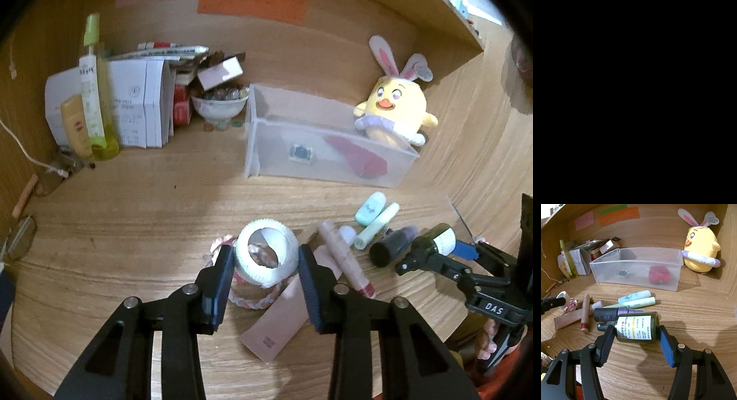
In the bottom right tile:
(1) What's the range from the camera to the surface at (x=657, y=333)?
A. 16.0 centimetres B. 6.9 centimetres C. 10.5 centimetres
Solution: C
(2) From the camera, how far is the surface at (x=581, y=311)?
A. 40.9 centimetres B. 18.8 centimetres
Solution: B
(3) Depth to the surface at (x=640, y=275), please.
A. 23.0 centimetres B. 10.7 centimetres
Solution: A
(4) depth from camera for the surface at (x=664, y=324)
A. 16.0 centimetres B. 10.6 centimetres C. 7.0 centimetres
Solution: A
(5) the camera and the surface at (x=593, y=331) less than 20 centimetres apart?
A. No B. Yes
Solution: B
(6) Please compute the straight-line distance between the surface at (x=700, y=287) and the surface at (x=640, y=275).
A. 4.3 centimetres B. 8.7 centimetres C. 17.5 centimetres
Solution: C
